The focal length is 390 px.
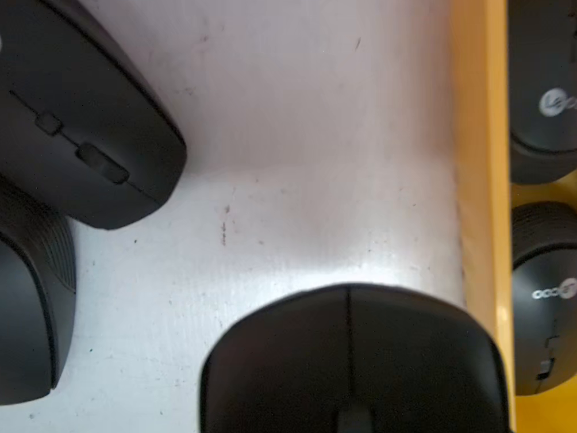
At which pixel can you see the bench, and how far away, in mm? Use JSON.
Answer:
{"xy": [283, 66], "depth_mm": 165}

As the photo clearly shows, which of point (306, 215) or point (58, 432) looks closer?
point (306, 215)

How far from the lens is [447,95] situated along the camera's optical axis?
16.4 cm

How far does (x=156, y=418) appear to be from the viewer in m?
0.21

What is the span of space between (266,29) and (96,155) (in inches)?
3.10

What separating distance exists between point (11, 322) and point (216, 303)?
75mm

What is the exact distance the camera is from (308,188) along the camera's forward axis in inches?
6.96

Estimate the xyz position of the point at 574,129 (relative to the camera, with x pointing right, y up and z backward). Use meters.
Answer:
(0.111, 0.032, -0.133)

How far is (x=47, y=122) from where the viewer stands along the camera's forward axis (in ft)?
0.48

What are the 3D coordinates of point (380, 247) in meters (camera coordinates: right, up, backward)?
(0.045, -0.014, -0.181)

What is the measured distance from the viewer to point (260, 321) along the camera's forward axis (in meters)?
0.07

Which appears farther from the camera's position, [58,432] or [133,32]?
[58,432]

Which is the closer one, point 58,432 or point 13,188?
point 13,188

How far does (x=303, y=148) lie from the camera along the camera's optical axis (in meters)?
0.17

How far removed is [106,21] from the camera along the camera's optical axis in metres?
0.17

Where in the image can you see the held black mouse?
[354, 353]

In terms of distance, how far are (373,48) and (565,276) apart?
4.89 inches

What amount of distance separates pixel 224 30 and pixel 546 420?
0.23 metres

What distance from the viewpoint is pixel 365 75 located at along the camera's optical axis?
0.16 m
